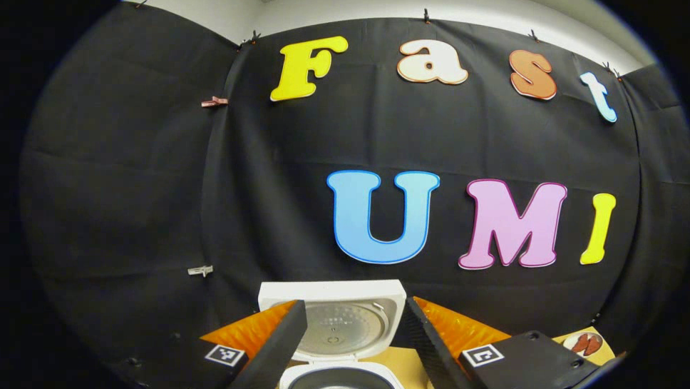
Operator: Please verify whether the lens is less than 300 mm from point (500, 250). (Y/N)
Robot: N
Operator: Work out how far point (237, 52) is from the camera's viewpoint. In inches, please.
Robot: I'd estimate 32.0 in.
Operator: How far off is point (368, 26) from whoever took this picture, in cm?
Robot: Depth: 67.1 cm.
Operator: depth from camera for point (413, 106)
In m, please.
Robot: That's 0.625 m.
